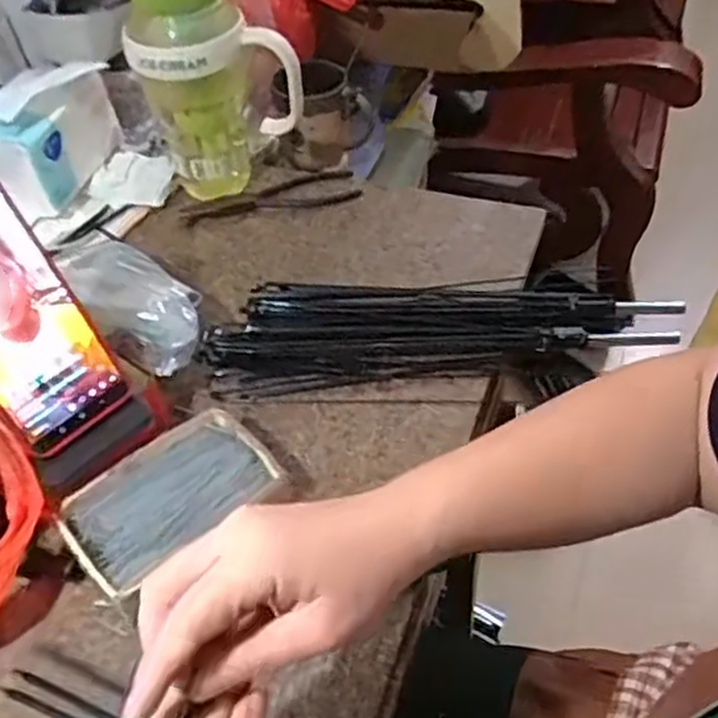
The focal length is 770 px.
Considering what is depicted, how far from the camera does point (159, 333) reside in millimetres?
559

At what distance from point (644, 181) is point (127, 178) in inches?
48.25

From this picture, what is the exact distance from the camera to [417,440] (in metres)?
0.558

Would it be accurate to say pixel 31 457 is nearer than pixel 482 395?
Yes

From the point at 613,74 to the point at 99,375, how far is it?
1106 millimetres

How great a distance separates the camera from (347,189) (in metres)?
0.780

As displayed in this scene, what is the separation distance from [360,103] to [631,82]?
0.654m

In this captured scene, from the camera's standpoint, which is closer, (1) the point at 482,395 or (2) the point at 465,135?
(1) the point at 482,395

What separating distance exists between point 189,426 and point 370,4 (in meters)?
0.729

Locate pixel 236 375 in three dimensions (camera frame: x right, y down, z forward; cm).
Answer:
(-9.6, 1.3, 60.2)

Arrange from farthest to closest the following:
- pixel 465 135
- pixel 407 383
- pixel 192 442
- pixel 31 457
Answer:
pixel 465 135, pixel 407 383, pixel 192 442, pixel 31 457

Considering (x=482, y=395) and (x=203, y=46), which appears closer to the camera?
(x=482, y=395)

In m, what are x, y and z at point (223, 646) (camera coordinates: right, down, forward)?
(-0.054, 0.114, 0.306)

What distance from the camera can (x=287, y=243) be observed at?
0.727m

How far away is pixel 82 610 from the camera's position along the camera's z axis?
475mm

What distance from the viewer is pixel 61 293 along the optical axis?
483 millimetres

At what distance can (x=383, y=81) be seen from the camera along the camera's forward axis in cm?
114.5

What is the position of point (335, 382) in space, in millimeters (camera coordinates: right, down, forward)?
(-18, 18, 598)

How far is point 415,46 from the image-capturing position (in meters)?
1.082

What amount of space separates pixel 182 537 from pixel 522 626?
317 mm

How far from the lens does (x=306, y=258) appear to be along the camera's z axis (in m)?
0.719

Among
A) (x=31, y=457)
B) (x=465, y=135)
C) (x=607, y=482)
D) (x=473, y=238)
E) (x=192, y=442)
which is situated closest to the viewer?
(x=607, y=482)

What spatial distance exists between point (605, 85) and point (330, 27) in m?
0.527
